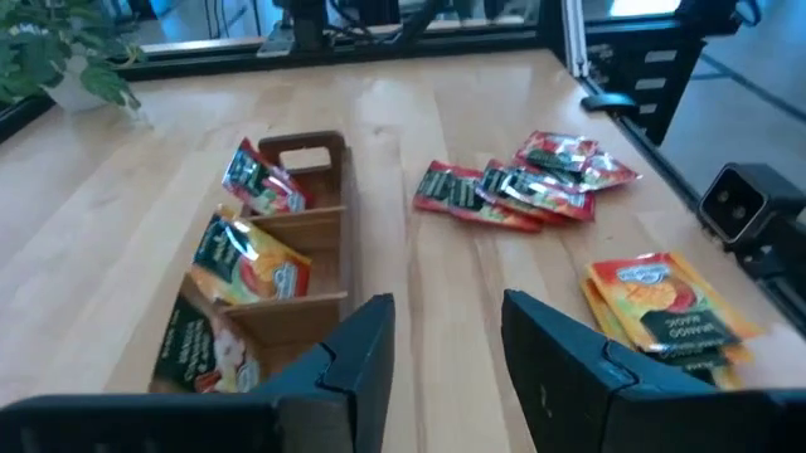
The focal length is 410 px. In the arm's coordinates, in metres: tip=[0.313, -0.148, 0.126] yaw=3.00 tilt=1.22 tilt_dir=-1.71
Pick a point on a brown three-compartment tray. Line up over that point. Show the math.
Brown three-compartment tray: pixel (325, 237)
Spot straight below the gripper: below the image
Gap right in the image ≈ -0.070 m
Gap up in the image ≈ 0.149 m
Image right, in the arm's axes = (cos(yaw), sin(yaw)) = (cos(3.00), sin(3.00)) = (-0.990, 0.141)
Image up, in the arm's axes = (-sin(yaw), cos(yaw)) = (-0.141, -0.990)
Move = gap right × image right + gap up × image up = -0.070 × (-0.990, 0.141) + 0.149 × (-0.141, -0.990) = (0.048, -0.157) m
Goal = tip + move = (0.313, -0.148) + (0.048, -0.157) = (0.361, -0.305) m
Distance to move = √(0.048² + (-0.157)²) = 0.164 m
Lined up before moving (within 0.02 m)? 0.164 ≥ 0.02, so no
